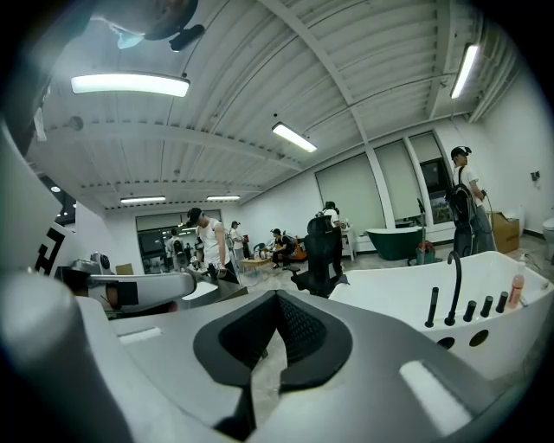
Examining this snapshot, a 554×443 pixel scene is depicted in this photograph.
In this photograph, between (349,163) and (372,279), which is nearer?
(372,279)

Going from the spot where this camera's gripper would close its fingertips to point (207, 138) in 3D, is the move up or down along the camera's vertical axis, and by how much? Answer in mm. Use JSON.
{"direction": "up", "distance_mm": 1367}

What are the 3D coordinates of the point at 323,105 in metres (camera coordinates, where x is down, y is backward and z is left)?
(-1.848, -1.552, -0.704)

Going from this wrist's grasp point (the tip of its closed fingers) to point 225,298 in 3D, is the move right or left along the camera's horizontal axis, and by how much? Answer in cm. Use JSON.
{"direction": "left", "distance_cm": 32.8}

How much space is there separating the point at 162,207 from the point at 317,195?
5.157m

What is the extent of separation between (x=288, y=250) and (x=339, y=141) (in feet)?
9.965

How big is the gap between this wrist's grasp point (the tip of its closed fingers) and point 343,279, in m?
1.124

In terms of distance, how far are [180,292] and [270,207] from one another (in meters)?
4.784

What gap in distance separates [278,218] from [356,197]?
8.583 feet

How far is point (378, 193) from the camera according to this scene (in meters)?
2.615

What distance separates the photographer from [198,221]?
1.377m

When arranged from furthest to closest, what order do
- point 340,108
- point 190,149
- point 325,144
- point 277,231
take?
point 277,231
point 325,144
point 190,149
point 340,108

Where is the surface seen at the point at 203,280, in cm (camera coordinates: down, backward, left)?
(56.0, -113.1, 73.0)

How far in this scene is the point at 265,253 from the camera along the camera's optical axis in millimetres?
3144

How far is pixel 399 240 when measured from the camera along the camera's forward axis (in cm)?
184.9

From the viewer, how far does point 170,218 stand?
12.807ft

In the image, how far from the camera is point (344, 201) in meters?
3.187

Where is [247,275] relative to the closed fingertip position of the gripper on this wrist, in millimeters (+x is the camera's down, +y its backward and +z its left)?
(1345, -3253, 827)

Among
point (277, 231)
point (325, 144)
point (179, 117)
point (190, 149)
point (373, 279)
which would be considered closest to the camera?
point (373, 279)

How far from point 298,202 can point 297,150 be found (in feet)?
5.421

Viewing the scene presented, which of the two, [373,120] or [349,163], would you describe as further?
[349,163]

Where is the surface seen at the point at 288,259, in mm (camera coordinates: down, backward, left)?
(939, -3416, -287)

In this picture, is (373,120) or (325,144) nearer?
(373,120)

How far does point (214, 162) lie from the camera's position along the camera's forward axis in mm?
2504

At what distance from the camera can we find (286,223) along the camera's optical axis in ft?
14.609

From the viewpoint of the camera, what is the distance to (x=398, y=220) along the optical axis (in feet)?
7.749

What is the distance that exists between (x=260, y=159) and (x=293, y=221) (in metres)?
2.191
